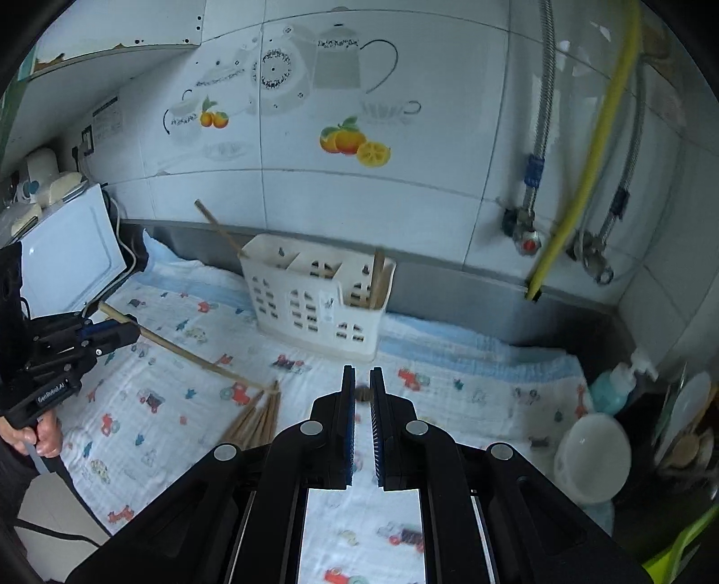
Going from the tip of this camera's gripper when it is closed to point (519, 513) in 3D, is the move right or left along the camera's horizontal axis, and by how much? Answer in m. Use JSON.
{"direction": "right", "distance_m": 0.036}

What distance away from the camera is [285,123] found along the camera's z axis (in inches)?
12.73

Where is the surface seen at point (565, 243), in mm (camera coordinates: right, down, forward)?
(308, -93, 318)

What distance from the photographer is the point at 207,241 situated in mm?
475

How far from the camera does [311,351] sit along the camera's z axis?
1.298 ft

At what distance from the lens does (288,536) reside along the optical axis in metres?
0.04

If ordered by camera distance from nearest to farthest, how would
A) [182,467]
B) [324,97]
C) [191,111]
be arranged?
[182,467], [324,97], [191,111]

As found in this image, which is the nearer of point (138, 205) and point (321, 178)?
point (321, 178)

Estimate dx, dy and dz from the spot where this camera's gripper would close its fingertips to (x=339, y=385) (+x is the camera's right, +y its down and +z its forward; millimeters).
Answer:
(-27, 71, 231)

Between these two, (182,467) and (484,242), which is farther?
(484,242)

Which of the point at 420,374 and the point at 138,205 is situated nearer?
the point at 420,374

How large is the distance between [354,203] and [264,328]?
23.2cm

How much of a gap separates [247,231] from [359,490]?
1.411ft

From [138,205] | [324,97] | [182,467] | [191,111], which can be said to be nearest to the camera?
[182,467]

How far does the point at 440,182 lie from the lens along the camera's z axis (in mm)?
332

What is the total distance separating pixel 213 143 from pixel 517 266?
20.98 inches

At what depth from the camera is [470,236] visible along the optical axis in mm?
369

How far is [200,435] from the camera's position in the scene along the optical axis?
28.0 cm

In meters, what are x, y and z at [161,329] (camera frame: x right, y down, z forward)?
(-0.351, 0.042, 0.402)

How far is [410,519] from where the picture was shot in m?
0.23

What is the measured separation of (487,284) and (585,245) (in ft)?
0.55

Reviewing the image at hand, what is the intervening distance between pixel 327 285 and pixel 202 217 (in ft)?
1.15

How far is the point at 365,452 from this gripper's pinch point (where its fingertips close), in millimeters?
211

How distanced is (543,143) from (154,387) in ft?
2.00

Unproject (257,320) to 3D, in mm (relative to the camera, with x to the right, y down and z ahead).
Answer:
(-156, 24, 408)

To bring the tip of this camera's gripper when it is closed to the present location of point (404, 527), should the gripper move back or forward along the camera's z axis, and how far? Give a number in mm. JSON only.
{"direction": "forward", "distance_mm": 93}

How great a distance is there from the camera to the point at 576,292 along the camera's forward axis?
358 millimetres
